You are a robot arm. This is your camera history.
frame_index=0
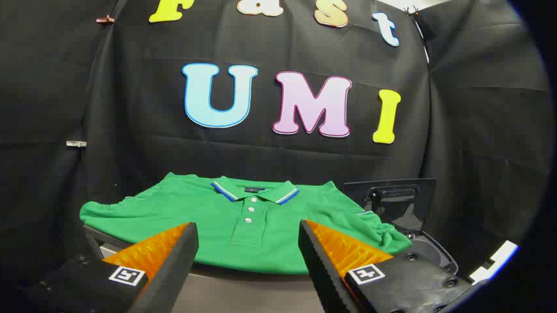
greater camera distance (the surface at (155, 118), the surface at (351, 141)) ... The surface at (351, 141).
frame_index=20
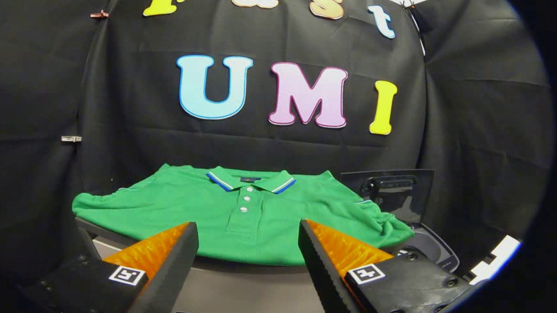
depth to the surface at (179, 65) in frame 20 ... 75.6cm.
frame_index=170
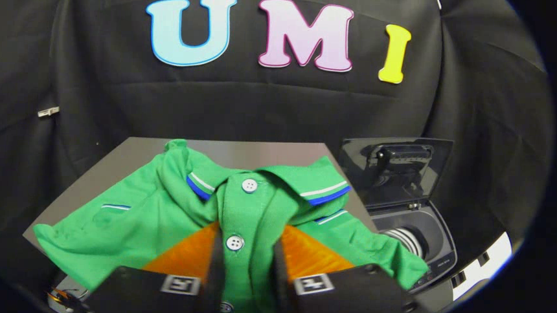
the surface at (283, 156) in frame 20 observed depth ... 93.0cm.
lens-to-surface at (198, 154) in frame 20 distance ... 85.6cm.
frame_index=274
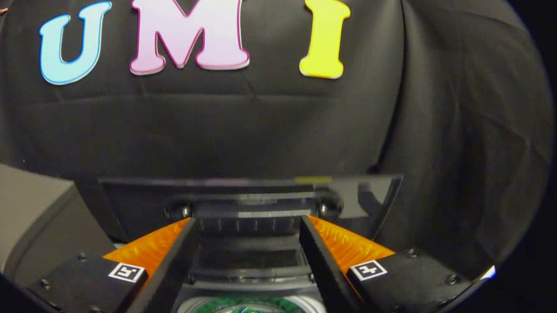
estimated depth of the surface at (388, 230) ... 77.4cm.
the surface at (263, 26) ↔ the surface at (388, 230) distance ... 98.5cm.
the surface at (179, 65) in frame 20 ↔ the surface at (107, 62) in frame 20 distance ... 40.2cm.
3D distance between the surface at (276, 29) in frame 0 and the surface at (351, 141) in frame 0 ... 70.4cm.
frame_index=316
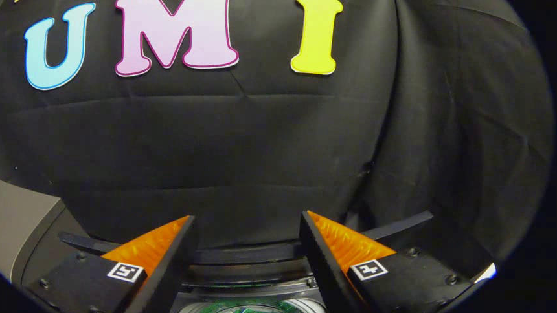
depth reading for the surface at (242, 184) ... 70.3cm.
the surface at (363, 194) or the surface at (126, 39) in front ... The surface at (126, 39).
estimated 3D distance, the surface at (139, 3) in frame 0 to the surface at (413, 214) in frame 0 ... 165.8cm.
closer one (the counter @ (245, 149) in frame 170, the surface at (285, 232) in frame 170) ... The surface at (285, 232) in frame 170.
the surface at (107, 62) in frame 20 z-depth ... 66.7cm.
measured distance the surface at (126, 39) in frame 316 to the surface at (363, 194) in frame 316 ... 107.2cm.
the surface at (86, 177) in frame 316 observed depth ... 52.4cm.
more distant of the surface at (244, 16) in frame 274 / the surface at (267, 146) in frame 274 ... The surface at (267, 146) in frame 274.
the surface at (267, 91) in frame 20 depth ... 86.3cm.
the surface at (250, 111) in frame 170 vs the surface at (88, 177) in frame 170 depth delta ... 55.0cm.
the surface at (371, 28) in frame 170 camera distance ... 65.7cm.
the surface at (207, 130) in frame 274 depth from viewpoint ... 61.1cm.
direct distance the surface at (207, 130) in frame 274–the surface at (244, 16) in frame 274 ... 41.5cm.
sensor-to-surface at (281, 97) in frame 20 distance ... 88.0cm.
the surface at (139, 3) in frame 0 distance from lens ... 64.7cm.
